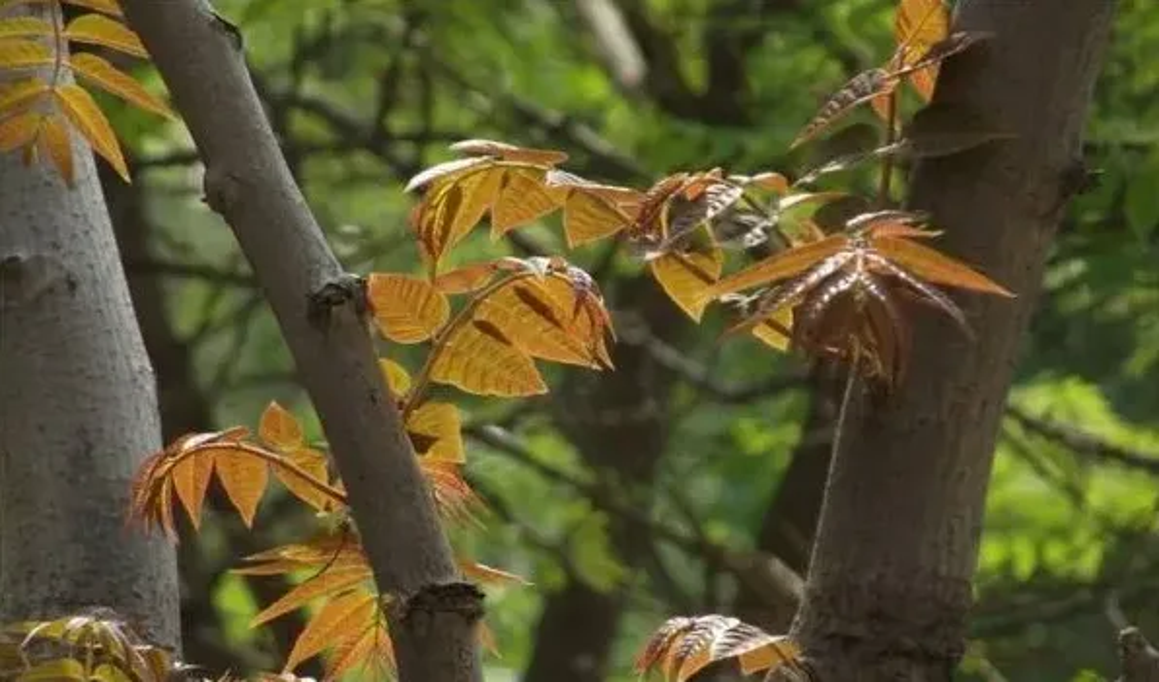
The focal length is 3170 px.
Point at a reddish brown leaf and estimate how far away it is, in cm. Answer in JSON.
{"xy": [936, 267], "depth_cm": 197.2}
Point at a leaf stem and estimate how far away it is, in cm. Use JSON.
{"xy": [271, 461], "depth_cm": 212.9}
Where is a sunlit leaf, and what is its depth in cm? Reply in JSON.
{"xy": [780, 265], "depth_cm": 198.0}
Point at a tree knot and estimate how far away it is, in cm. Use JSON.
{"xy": [446, 601], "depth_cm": 190.2}
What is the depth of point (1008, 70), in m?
2.178
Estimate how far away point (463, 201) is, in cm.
215.5
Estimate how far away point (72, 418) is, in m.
2.527
